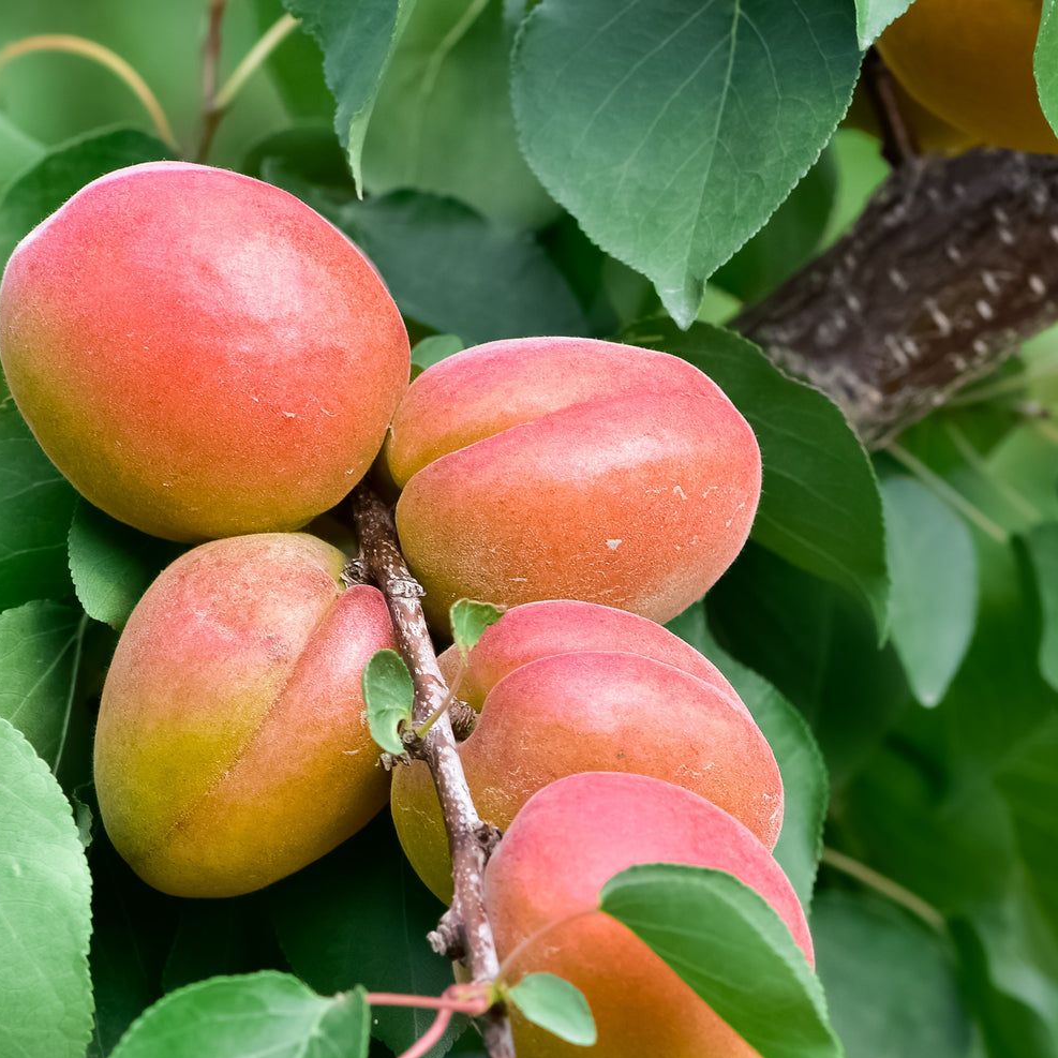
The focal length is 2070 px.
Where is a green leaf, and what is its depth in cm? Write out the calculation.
Pixel: (799, 467)
Opposite edges: (709, 326), (885, 624)
Apparent span = sqrt((885 - 709)**2 + (624 - 326)**2) = 346 px
Real span ~ 5.2 cm
Depth = focal length * real span / apparent span = 2070 * 5.2 / 346 = 31.1 cm
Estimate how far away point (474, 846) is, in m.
0.220
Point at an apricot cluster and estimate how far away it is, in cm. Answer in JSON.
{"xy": [493, 509], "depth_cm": 24.3}
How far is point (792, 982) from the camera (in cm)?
19.9
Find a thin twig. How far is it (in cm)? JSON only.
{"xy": [461, 834], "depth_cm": 22.1}
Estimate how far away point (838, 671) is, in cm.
38.9
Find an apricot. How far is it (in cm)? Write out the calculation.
Pixel: (200, 349)
Opposite edges: (11, 257), (382, 438)
Apparent span = sqrt((382 - 11)**2 + (438 - 257)**2) = 413 px
Real span ~ 4.9 cm
Depth = focal length * real span / apparent span = 2070 * 4.9 / 413 = 24.6 cm
